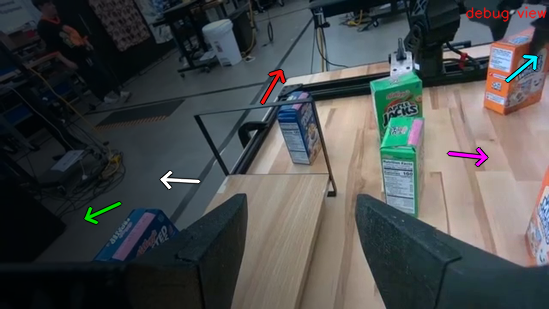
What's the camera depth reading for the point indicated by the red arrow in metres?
In camera coordinates, the point indicated by the red arrow has a depth of 3.43 metres.
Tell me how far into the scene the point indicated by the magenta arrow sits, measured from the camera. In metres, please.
The point indicated by the magenta arrow appears at a camera distance of 0.43 metres.
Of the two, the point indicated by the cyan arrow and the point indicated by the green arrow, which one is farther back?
Seen from the camera, of the point indicated by the cyan arrow and the point indicated by the green arrow the further one is the point indicated by the green arrow.
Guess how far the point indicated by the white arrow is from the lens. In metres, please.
The point indicated by the white arrow sits 2.33 metres from the camera.
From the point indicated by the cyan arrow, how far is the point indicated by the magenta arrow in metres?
In the real scene, the point indicated by the cyan arrow and the point indicated by the magenta arrow are separated by 0.18 metres, point to point.
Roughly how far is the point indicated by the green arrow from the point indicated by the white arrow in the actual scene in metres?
In the real scene, the point indicated by the green arrow and the point indicated by the white arrow are separated by 0.66 metres, point to point.
